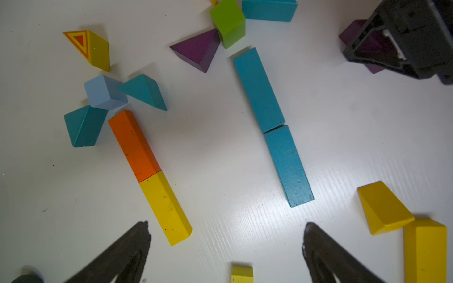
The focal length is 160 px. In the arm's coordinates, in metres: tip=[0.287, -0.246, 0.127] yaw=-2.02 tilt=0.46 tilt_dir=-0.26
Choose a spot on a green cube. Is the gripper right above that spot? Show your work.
Green cube: at (228, 22)
Going straight down, the gripper lands at: (234, 180)
Error right in the picture ≈ -0.006 m
Error up in the picture ≈ 0.168 m
Picture right, in the arm's axes = (cos(yaw), sin(yaw)) = (cos(-2.02), sin(-2.02)) = (-0.434, -0.901)
Picture up, in the arm's axes = (-sin(yaw), cos(yaw)) = (0.901, -0.434)
Move = error right × picture right + error up × picture up = -0.006 × (-0.434, -0.901) + 0.168 × (0.901, -0.434) = (0.154, -0.068) m
Target = tip + move = (0.287, -0.246) + (0.154, -0.068) = (0.441, -0.314) m
Length of the move = √(0.154² + (-0.068)²) = 0.168 m
Lined up (within 0.02 m)? 0.168 ≥ 0.02, so no
